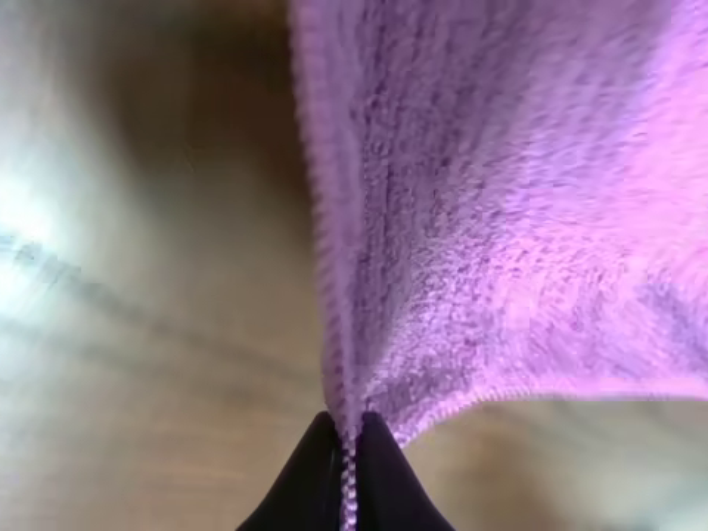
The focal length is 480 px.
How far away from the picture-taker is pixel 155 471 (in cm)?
14.3

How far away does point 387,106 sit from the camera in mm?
98

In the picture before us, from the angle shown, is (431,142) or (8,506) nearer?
(431,142)

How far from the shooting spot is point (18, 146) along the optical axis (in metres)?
0.079

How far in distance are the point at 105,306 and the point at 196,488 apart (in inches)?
3.30

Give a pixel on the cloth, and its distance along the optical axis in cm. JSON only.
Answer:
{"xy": [562, 207], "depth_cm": 13.1}

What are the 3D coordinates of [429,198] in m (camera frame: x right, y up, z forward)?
(0.018, 0.016, 0.114)

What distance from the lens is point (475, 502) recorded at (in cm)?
24.3

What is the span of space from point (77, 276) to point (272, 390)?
6.4 centimetres

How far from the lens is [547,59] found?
0.336 feet

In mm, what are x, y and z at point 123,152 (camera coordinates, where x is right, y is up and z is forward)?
(-42, 20, 85)

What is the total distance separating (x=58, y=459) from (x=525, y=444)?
0.187 meters

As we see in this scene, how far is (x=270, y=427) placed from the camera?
0.491ft

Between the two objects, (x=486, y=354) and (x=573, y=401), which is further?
(x=573, y=401)

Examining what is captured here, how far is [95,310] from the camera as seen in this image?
0.336 feet

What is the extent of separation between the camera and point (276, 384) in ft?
0.452

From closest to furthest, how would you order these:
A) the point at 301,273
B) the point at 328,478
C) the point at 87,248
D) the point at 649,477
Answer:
the point at 328,478
the point at 87,248
the point at 301,273
the point at 649,477

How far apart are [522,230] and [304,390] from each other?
7.8 cm
